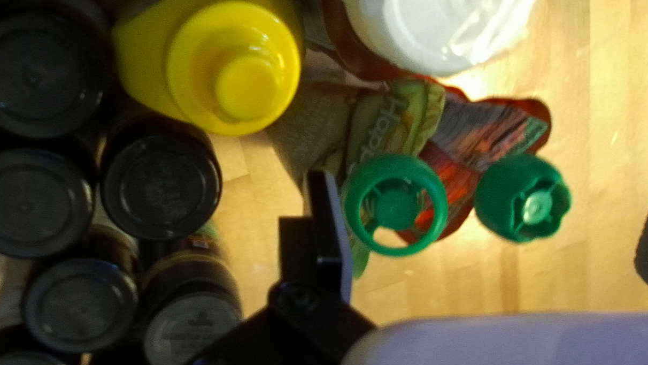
distance camera to pixel (1, 336) (mm): 214
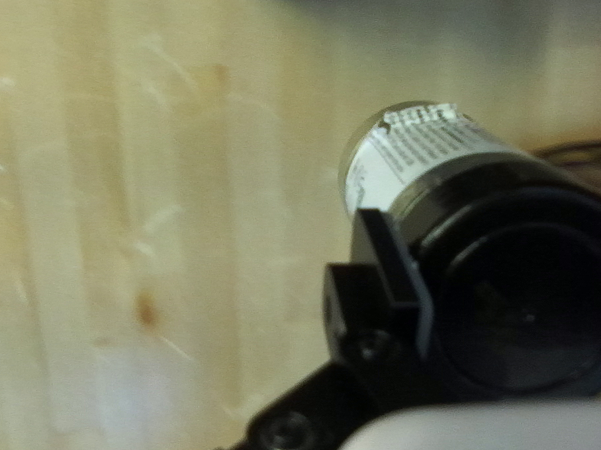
distance camera to the black-lidded jar at pixel (538, 279) (mm): 159
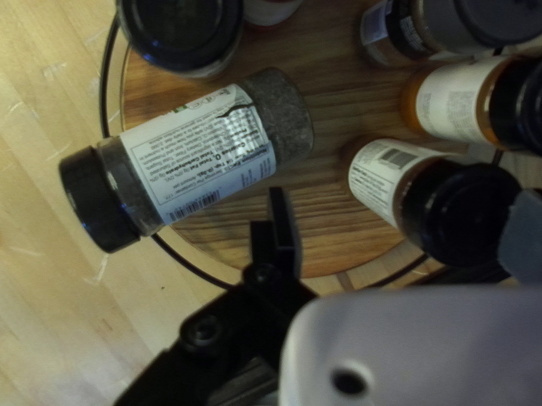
distance camera to the round wooden tray at pixel (329, 248) (mm): 280
